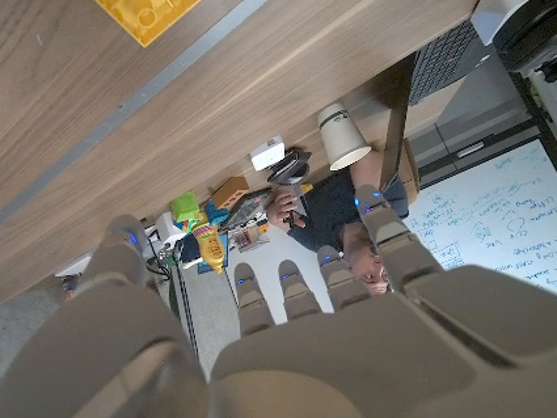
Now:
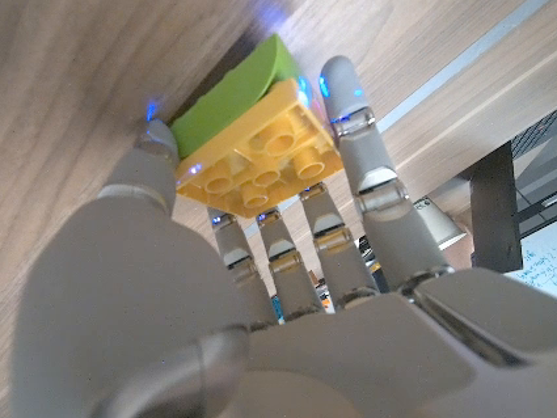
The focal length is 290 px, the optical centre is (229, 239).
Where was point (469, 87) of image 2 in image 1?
out of view
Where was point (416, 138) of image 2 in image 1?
[312, 15]
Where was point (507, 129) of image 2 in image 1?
[404, 38]
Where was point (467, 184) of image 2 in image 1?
[386, 109]
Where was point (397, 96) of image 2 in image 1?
out of view
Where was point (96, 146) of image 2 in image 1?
out of view
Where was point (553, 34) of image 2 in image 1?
out of view
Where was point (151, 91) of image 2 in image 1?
out of view
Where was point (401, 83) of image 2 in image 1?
out of view
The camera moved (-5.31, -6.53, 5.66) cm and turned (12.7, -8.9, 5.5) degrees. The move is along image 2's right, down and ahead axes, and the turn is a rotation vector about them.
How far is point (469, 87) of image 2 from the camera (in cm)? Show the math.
In image 1: out of view, so can't triangulate
Depth by eye ≈ 22.7 cm
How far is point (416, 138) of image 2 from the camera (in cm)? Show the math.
In image 1: (312, 15)
Lens distortion: small, but non-square pixels can throw off triangulation
Depth by eye ≈ 26.1 cm
